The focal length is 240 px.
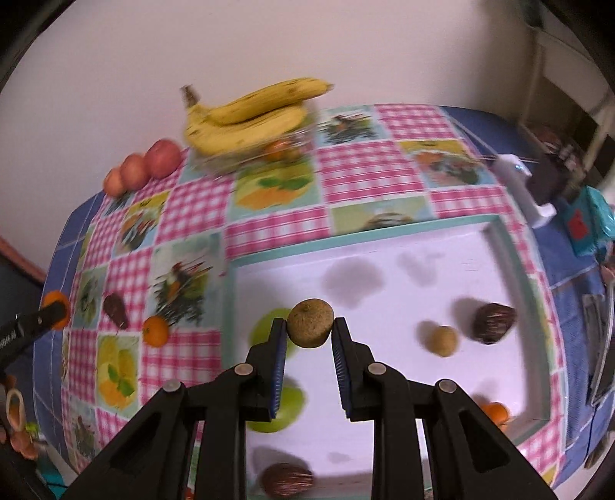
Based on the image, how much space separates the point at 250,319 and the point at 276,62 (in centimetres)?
39.7

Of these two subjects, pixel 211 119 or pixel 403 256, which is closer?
pixel 403 256

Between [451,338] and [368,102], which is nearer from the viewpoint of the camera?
[451,338]

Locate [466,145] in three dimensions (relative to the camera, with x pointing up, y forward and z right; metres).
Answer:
(0.194, 0.282, 0.260)

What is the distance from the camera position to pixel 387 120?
0.328 metres

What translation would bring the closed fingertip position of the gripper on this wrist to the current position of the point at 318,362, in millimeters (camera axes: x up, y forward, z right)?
(-49, 62, 10)

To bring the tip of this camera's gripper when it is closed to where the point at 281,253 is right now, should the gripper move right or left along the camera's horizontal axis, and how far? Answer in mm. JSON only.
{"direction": "left", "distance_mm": 24}

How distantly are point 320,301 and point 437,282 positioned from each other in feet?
0.477

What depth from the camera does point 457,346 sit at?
6.21 inches

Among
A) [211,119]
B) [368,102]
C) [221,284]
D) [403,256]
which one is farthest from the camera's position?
[368,102]

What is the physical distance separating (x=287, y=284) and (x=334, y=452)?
0.165m

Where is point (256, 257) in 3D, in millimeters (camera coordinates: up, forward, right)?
(7, 221, -47)

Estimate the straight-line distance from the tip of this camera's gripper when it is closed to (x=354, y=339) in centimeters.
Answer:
8.3

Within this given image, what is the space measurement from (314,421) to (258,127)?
1.088 ft

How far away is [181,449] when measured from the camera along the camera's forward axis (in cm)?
4.2

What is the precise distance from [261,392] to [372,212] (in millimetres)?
220

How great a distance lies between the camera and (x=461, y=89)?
298 millimetres

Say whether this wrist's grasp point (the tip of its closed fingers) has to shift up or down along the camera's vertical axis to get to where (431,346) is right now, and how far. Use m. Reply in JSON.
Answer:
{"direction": "down", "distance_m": 0.033}

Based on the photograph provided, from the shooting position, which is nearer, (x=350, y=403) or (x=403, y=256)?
(x=350, y=403)

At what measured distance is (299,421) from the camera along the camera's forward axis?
0.561 ft

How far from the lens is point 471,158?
0.266 m

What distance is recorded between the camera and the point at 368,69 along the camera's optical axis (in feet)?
0.978

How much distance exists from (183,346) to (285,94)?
0.336m

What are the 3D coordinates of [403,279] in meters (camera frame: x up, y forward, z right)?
(-0.015, 0.209, 0.092)

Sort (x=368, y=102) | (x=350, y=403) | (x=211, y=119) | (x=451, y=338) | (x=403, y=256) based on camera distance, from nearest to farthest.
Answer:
(x=350, y=403)
(x=451, y=338)
(x=403, y=256)
(x=211, y=119)
(x=368, y=102)

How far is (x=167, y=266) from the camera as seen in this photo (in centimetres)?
27.3

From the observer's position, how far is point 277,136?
0.269m
